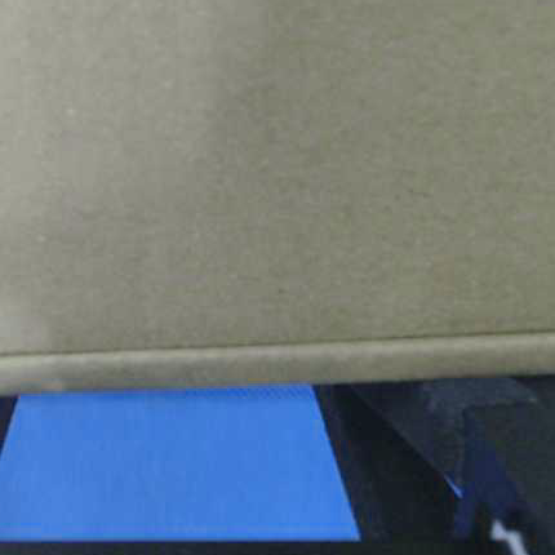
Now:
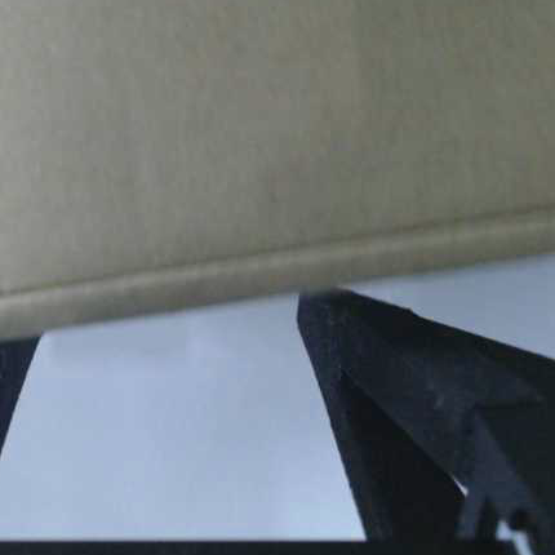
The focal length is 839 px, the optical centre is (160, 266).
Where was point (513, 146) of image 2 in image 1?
out of view
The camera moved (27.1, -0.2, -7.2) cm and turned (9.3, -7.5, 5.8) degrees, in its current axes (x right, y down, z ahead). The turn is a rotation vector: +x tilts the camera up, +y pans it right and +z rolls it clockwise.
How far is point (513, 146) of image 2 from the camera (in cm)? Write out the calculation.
In image 1: out of view, so can't triangulate
Depth by eye ≈ 8.4 cm
